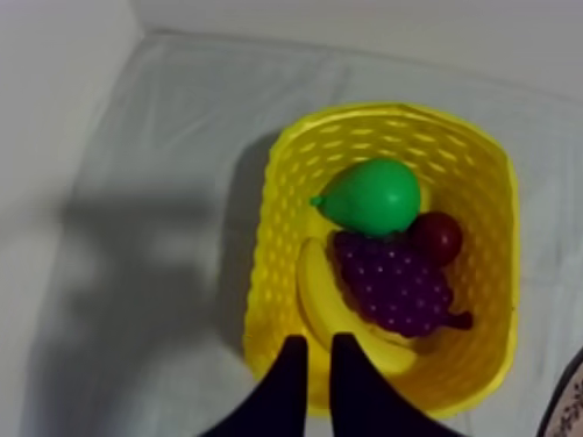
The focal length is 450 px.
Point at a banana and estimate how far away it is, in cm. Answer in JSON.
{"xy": [322, 296], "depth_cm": 38.0}
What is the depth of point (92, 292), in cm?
42.6
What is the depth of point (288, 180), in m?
0.362
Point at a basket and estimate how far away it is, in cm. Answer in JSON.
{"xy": [265, 233], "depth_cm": 32.5}
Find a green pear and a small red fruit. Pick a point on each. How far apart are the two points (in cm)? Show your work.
Green pear: pixel (374, 195), depth: about 37.7 cm
Small red fruit: pixel (440, 236), depth: about 37.3 cm
Difference in the image plane: about 6.7 cm
Depth difference = 37.7 - 37.3 = 0.4 cm
Total distance = sqrt(difference in the image plane^2 + depth difference^2) = sqrt(6.7^2 + 0.4^2) = 6.7 cm
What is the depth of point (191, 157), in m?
0.458
